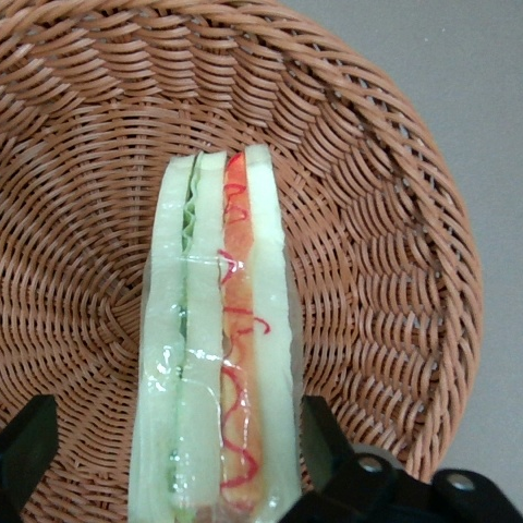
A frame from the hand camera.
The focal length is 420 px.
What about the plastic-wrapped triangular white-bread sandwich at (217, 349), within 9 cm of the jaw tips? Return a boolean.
true

